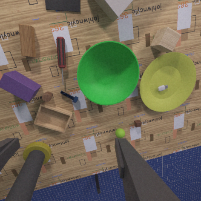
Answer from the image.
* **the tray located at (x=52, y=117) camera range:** 414 mm
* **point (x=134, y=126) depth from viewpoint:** 482 mm
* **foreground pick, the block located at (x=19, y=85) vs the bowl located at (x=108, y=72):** The block
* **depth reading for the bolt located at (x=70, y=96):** 389 mm
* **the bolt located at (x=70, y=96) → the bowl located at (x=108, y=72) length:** 138 mm
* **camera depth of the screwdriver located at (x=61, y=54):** 339 mm
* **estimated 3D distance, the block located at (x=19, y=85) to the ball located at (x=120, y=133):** 336 mm
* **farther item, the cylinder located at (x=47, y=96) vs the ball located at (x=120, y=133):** The ball
